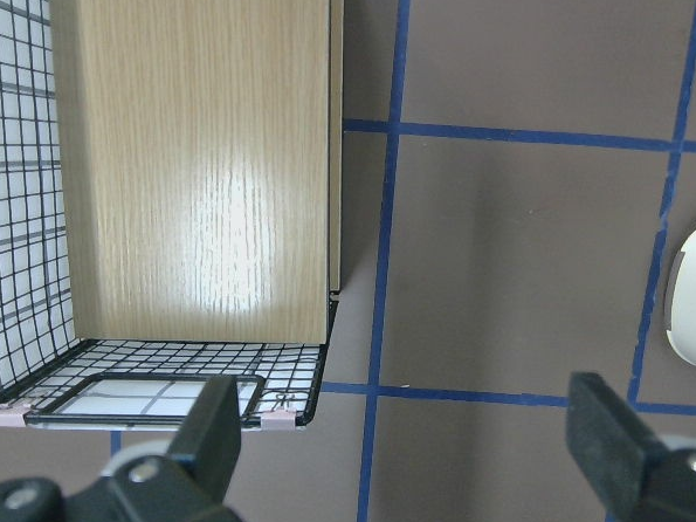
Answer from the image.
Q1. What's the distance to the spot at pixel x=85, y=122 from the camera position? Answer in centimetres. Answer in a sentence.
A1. Measured from the camera, the spot at pixel x=85, y=122 is 39 cm away.

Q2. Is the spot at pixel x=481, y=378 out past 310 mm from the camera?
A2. yes

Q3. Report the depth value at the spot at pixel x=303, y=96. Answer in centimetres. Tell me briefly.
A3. The depth of the spot at pixel x=303, y=96 is 41 cm.

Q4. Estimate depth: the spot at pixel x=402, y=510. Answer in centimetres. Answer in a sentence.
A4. Looking through the camera, the spot at pixel x=402, y=510 is about 51 cm away.

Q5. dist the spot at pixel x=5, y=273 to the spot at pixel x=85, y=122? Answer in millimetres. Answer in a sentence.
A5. As the crow flies, the spot at pixel x=5, y=273 to the spot at pixel x=85, y=122 is 121 mm.

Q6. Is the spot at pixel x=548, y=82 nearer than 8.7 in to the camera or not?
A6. no

